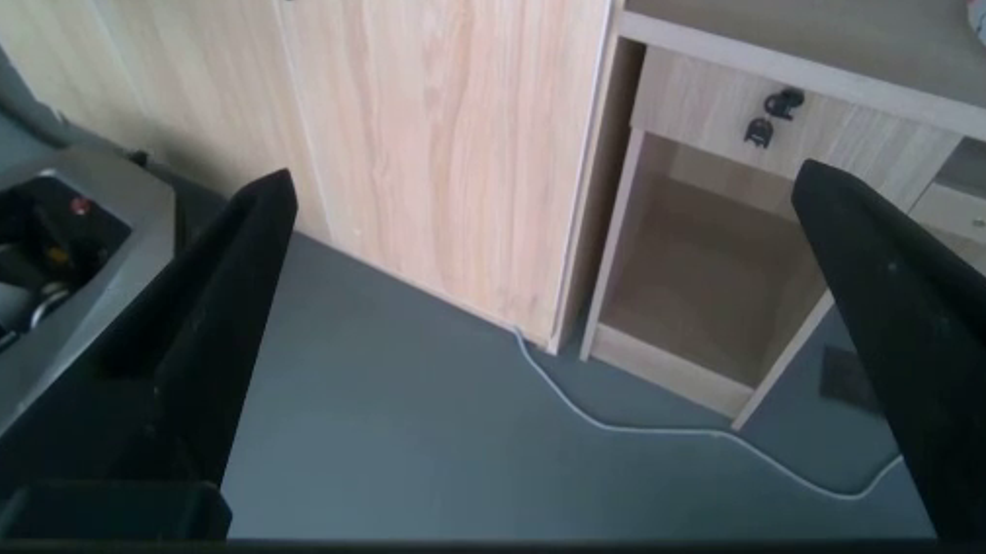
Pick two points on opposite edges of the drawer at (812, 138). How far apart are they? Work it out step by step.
Real size ~ 28.4 cm
Edges: (638, 88), (933, 174)
Apparent size = sqrt((933 - 638)**2 + (174 - 88)**2) = 307 px
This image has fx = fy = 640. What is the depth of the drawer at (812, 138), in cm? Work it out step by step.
Distance from the camera = focal length * real size / apparent size = 640 * 28.4 / 307 = 59.2 cm
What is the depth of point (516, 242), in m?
0.911
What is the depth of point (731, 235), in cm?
111.9
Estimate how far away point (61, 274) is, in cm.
96.5
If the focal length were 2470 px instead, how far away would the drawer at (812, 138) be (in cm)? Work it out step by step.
Distance from the camera = focal length * real size / apparent size = 2470 * 28.4 / 307 = 228.5 cm
